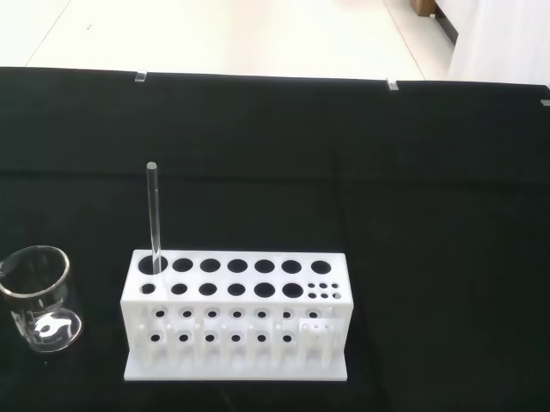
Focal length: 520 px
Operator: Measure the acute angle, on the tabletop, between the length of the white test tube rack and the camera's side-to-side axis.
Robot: about 2°
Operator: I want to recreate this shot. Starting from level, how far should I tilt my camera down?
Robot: about 41°
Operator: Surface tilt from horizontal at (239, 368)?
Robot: about 6°
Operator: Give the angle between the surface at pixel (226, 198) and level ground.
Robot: about 0°
